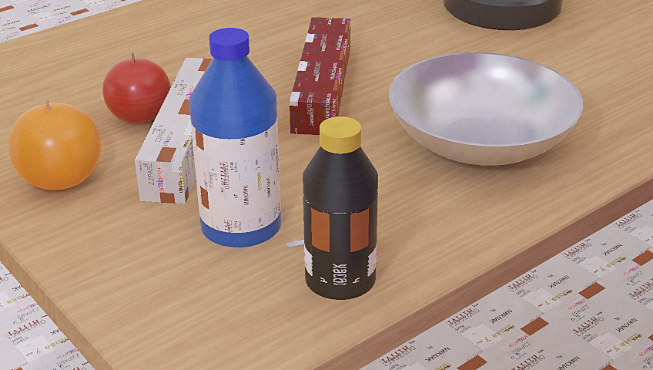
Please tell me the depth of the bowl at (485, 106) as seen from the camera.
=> 1.035 m
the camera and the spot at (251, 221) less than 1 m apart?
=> yes
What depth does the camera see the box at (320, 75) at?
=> 1.031 m
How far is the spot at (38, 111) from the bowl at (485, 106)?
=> 0.428 m
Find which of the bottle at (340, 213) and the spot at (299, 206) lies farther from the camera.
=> the spot at (299, 206)
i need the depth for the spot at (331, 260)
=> 0.783 m
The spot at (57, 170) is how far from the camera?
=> 0.893 m
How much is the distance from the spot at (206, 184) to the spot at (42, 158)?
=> 0.155 m
